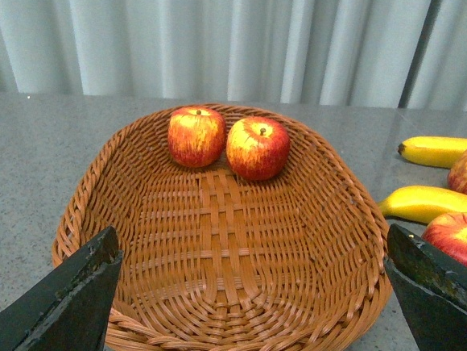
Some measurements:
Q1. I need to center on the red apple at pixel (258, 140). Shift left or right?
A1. Right

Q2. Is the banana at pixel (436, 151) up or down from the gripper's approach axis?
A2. Down

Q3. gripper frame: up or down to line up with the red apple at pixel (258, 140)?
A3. Down

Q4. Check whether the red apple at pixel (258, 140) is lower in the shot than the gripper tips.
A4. No

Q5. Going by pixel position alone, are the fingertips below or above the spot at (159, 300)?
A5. Above

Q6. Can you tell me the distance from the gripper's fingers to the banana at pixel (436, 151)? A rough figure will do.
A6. 44 cm

